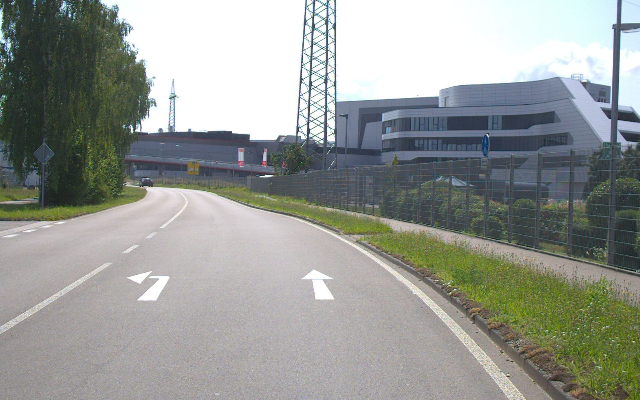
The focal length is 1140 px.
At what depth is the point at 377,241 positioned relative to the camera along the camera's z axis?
26.1m

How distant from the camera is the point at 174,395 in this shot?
8048mm

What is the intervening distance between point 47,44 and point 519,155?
35.0m

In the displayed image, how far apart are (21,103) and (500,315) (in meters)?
48.2

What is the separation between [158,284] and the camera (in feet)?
54.9

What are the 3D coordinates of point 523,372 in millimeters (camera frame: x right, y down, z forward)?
(1632, 1396, 9068)

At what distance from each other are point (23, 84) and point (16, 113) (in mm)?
1721

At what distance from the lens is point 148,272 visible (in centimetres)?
1868

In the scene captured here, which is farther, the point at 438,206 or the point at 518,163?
the point at 438,206

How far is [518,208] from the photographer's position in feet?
89.9

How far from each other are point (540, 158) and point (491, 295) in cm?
1252

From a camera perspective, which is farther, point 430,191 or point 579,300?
point 430,191

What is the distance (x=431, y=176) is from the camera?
3952 cm

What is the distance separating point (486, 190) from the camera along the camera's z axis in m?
31.1

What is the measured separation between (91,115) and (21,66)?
4407mm

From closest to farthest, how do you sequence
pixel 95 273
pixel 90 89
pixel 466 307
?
pixel 466 307, pixel 95 273, pixel 90 89

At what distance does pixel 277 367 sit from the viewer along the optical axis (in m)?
9.22

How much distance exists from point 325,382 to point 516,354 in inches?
79.7

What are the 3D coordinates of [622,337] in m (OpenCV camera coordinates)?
(2.53, 1.17, 9.48)

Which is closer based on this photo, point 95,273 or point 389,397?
point 389,397

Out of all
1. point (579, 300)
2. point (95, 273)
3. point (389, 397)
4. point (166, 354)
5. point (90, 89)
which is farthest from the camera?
point (90, 89)

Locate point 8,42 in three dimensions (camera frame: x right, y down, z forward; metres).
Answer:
(-15.12, -7.44, 55.86)

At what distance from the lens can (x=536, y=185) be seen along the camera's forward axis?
25776 millimetres
